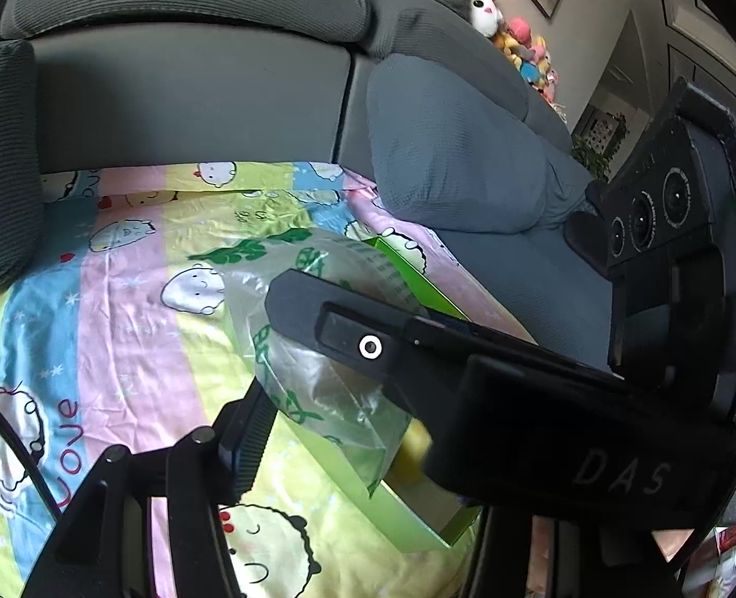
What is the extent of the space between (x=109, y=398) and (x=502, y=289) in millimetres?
654

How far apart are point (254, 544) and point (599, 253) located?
59.98 inches

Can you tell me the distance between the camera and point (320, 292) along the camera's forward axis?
3.06 inches

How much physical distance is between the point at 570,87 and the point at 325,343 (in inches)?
81.42

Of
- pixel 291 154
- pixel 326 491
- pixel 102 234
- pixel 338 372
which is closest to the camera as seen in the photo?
pixel 338 372

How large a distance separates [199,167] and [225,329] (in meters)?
0.332

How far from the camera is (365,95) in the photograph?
590 millimetres

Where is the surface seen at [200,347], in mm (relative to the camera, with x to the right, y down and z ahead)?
(-163, 48, 277)

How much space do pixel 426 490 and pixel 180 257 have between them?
38.5cm

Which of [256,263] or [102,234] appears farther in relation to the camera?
[102,234]

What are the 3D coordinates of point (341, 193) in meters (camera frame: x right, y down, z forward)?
(-0.056, -0.224, 0.651)

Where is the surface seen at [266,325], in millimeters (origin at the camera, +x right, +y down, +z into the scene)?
(-30, 8, 92)

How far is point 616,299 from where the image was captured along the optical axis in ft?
0.349

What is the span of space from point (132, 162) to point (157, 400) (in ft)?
1.359

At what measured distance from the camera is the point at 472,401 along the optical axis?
0.036 metres

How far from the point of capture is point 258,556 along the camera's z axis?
164 millimetres

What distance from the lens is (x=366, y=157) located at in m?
0.677

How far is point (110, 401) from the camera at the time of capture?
0.659 feet

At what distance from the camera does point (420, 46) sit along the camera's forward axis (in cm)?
53.4

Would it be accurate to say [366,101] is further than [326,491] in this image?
Yes

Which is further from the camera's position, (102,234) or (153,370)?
(102,234)

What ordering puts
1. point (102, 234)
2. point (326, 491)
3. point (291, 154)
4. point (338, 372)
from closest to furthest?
point (338, 372) < point (326, 491) < point (102, 234) < point (291, 154)

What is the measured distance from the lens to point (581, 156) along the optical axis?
152.9cm
